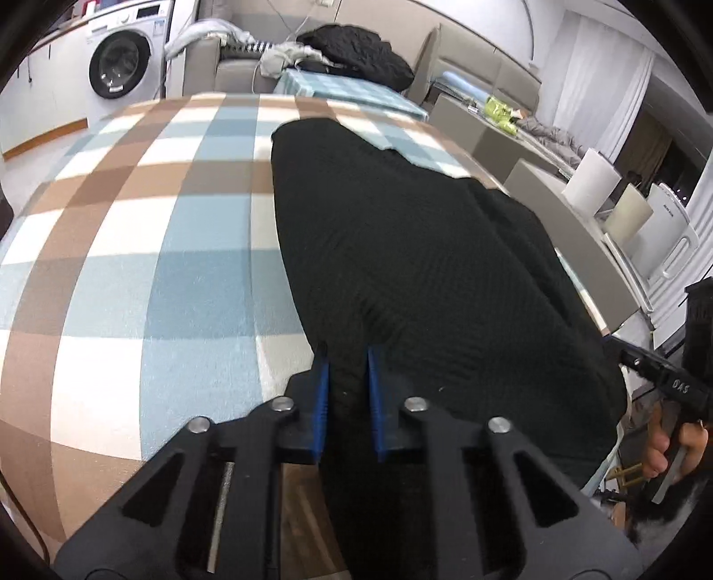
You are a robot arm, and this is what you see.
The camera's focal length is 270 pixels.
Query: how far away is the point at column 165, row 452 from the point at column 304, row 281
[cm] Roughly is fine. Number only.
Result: 13
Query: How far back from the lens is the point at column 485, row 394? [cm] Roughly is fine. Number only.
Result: 15
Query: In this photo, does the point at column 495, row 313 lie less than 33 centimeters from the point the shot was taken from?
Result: yes
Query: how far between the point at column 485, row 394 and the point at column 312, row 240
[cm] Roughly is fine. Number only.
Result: 16
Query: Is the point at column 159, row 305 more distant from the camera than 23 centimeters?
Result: no
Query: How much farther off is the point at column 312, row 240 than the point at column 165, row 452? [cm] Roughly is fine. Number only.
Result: 13
